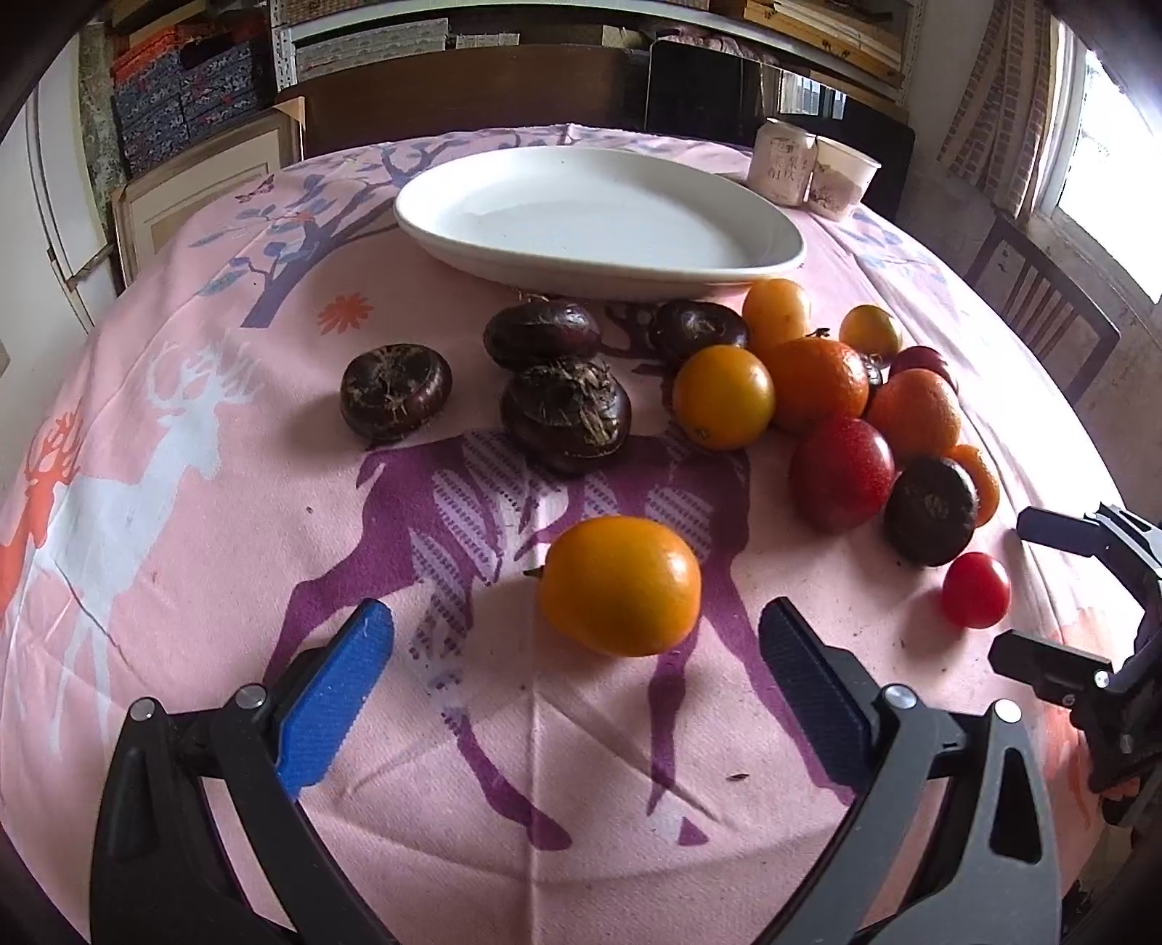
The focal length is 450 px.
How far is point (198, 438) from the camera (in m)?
0.146
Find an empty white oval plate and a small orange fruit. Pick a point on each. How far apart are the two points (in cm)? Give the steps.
Empty white oval plate: at (603, 218), depth: about 27.0 cm
Small orange fruit: at (621, 585), depth: about 9.9 cm
Gap in the image plane: about 20.3 cm
Depth gap = 27.0 - 9.9 = 17.1 cm
Straight-line distance = sqrt(gap in the image plane^2 + depth gap^2) = sqrt(20.3^2 + 17.1^2) = 26.5 cm
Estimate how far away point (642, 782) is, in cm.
9.4
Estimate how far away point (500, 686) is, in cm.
10.8
